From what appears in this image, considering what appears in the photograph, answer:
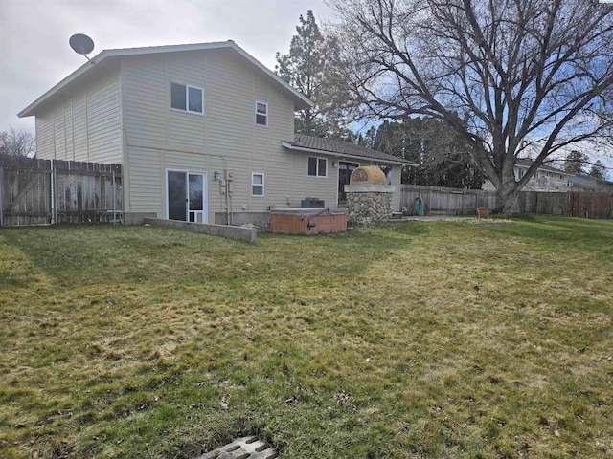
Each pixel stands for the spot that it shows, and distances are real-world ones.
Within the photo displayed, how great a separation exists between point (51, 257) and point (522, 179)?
74.3 feet

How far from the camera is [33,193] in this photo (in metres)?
9.88

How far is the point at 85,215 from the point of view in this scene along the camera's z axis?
10.7 metres

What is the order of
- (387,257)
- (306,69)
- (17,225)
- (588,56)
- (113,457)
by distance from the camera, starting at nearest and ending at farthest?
(113,457)
(387,257)
(17,225)
(588,56)
(306,69)

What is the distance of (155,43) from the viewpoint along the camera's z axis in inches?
485

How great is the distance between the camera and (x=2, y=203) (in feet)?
30.9

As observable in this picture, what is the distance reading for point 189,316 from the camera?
414cm

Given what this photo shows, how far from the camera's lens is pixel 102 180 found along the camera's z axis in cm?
1084

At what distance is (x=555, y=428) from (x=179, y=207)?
1173cm

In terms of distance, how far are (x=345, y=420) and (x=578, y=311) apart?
4282mm

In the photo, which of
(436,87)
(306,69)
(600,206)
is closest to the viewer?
(436,87)

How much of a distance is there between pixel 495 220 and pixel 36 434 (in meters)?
18.9

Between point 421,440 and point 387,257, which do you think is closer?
point 421,440

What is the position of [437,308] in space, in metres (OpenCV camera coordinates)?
(1.78, 1.07, 4.91)

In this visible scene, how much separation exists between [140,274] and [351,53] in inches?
687

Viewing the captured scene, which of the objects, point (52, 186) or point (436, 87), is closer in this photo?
point (52, 186)

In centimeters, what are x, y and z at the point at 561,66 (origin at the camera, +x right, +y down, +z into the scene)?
(1261, -807, 1783)

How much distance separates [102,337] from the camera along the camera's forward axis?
3541mm

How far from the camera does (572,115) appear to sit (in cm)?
1802

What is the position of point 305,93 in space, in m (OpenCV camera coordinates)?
(-0.12, -11.80, 31.20)

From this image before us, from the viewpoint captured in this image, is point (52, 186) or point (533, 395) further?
point (52, 186)

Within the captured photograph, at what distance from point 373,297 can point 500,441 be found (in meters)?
2.94

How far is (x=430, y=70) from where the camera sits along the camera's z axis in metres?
19.5
